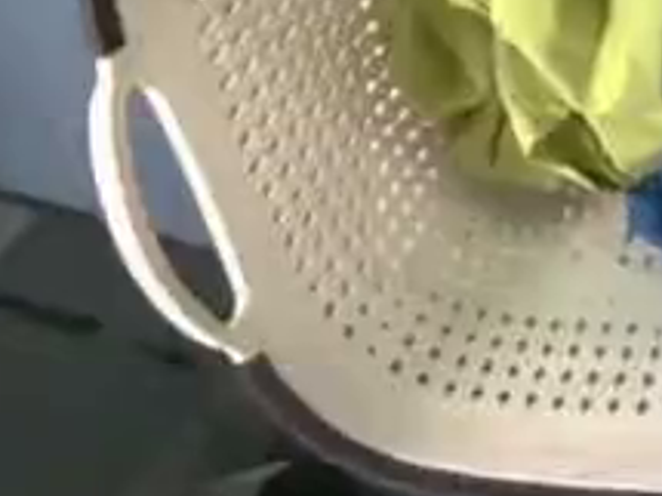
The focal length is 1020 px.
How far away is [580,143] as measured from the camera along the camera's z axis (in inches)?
18.31

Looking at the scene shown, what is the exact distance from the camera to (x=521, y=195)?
502mm

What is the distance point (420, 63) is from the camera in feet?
1.579

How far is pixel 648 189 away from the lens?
17.16 inches
